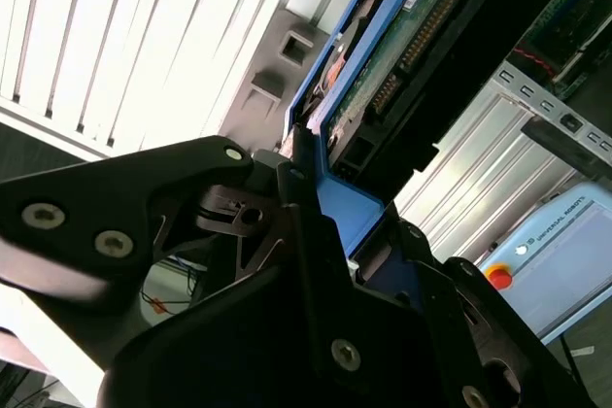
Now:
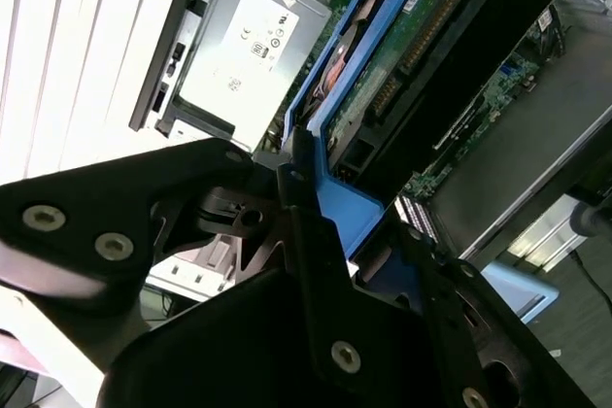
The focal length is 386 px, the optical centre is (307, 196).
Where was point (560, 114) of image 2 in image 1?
out of view
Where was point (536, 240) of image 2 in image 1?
out of view
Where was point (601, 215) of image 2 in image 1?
out of view
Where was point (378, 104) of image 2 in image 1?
moved
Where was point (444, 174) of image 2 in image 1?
[576, 84]
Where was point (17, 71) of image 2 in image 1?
out of view
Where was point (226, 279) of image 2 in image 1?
hidden
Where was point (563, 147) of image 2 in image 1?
out of view
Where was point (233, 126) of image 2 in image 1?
out of view
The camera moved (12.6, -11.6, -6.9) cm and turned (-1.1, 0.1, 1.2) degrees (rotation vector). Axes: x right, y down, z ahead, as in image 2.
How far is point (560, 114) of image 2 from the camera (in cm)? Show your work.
In image 1: out of view, so can't triangulate
Depth ≈ 36.7 cm
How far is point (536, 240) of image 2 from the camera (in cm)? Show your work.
In image 1: out of view, so can't triangulate
Depth ≈ 59.1 cm
